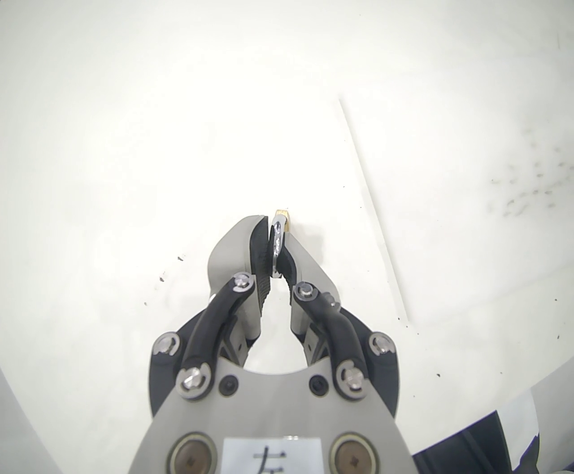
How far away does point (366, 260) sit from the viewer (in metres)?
0.174

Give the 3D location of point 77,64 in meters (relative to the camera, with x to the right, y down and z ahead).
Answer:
(-0.177, -0.152, 0.168)

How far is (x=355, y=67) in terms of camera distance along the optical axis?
16.9 cm

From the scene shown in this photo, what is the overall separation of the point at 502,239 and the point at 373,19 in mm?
218

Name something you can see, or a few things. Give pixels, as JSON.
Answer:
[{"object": "lock", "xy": [283, 217]}]

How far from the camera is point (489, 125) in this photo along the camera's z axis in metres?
0.170

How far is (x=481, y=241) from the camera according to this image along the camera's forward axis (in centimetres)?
17.3

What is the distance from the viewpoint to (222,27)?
6.61 inches

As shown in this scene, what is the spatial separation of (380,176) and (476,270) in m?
0.116

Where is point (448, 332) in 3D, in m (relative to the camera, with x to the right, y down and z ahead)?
(0.147, 0.082, 0.177)

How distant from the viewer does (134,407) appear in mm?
182

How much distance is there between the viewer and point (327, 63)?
0.555ft

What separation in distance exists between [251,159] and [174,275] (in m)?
0.114

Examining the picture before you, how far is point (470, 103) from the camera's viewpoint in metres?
0.170

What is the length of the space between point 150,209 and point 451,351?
0.285 meters
